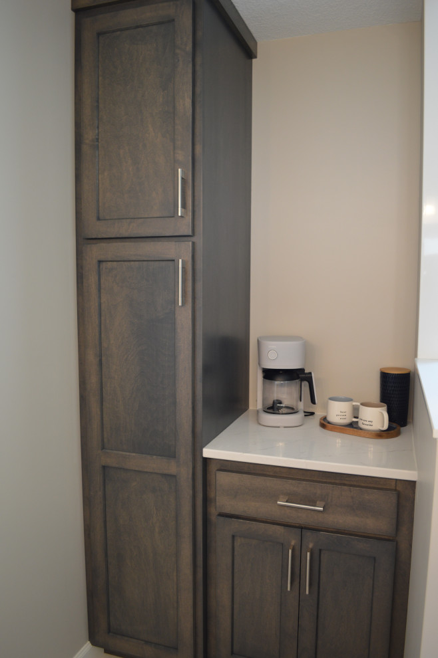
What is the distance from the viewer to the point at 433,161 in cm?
169

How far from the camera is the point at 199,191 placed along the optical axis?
5.25ft

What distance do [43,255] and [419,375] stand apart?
1.20 m

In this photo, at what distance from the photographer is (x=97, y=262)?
67.6 inches

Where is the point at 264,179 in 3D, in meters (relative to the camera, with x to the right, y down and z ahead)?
(0.19, -0.63, 2.13)

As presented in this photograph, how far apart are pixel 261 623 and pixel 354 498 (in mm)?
541

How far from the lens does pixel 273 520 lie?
1622 millimetres

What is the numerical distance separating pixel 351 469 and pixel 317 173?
3.90 feet

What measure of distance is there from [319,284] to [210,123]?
793 mm

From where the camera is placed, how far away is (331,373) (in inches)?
82.7

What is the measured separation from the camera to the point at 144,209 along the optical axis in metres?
1.64

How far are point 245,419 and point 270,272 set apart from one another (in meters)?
0.63

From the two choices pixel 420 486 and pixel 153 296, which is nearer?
pixel 420 486

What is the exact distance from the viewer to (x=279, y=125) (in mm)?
2092

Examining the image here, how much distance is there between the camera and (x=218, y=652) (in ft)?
5.63

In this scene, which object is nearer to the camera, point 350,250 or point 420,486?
point 420,486

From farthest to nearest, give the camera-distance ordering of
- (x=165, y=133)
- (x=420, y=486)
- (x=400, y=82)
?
(x=400, y=82) → (x=165, y=133) → (x=420, y=486)

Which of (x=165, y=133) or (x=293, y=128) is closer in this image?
(x=165, y=133)

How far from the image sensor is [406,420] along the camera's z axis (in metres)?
1.93

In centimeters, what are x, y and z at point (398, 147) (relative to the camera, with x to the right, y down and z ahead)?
(69, -70, 194)

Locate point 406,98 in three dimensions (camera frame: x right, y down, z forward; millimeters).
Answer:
(714, -879, 1918)

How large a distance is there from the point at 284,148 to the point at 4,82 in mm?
1114

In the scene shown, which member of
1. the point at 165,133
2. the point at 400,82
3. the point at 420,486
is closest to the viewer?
the point at 420,486
